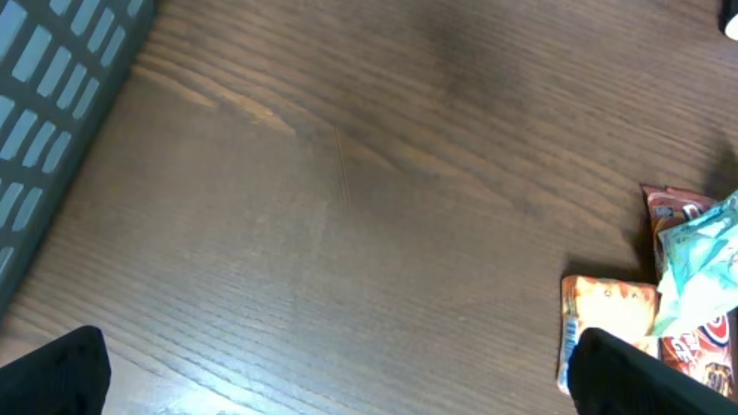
Which one is farther, camera-wise: the spot at pixel (x=36, y=402) or the spot at pixel (x=116, y=249)? -> spot at pixel (x=116, y=249)
What depth does the camera see the spot at pixel (x=374, y=338) at in metres? -> 0.327
Is the separation between the spot at pixel (x=477, y=172) and the camera under 0.2 m? -> No.
